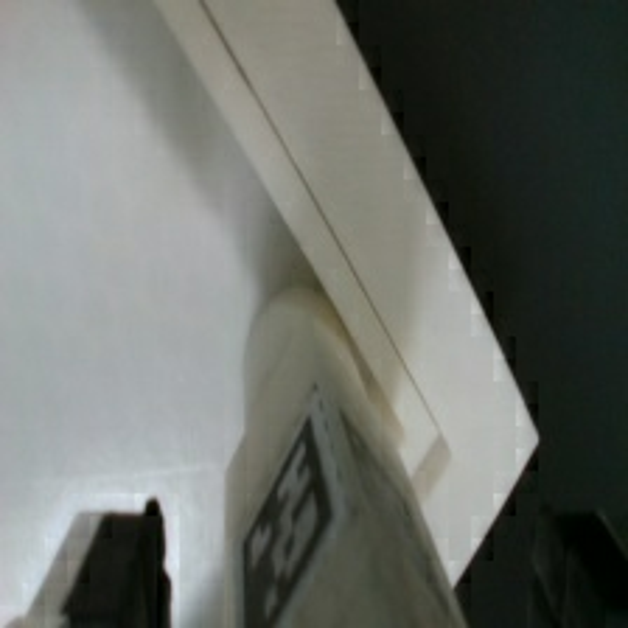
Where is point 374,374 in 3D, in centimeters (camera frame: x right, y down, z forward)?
(1.4, 0.9, 11.3)

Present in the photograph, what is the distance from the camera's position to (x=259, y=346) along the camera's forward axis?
4.81 inches

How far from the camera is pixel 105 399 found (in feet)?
0.414

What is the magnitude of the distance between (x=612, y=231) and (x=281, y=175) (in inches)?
4.77

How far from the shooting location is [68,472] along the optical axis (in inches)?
5.05

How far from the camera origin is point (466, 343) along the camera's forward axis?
11.6 cm

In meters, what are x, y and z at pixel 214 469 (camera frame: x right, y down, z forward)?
(-0.032, 0.028, 0.136)

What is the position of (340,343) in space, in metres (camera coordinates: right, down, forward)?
(0.005, 0.005, 0.110)

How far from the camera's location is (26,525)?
0.423 ft

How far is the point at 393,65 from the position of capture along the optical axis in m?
0.127

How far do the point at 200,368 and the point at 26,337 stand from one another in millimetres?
45

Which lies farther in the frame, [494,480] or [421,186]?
[494,480]

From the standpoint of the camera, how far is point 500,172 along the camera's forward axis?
0.459 ft

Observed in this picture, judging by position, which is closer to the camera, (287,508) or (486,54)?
(287,508)

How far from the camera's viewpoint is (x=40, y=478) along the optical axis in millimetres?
127

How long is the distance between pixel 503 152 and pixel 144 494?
0.125m

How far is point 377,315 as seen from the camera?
0.360 feet

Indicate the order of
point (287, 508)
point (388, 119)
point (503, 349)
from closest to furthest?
point (287, 508), point (388, 119), point (503, 349)

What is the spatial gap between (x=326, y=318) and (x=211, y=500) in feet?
0.178

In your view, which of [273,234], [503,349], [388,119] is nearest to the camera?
[388,119]

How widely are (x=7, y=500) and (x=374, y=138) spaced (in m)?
0.118

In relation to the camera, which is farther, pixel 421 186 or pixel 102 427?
pixel 102 427

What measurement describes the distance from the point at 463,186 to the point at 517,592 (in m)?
0.096
